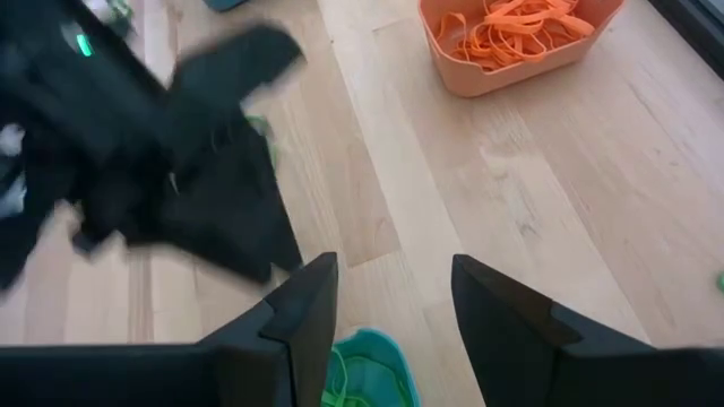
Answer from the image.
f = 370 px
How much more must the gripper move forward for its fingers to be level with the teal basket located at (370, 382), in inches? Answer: 4.4 inches.
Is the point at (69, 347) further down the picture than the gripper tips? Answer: Yes.
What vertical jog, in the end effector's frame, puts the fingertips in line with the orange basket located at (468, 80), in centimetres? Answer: Up by 4.5 centimetres.
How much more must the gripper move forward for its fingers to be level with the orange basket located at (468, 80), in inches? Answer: 9.4 inches.
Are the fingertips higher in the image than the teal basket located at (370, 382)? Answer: Yes.
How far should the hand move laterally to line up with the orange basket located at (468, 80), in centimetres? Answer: Right by 7.9 centimetres.
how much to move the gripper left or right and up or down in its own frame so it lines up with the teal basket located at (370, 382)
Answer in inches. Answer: Left by 0.3 inches / down by 6.4 inches.
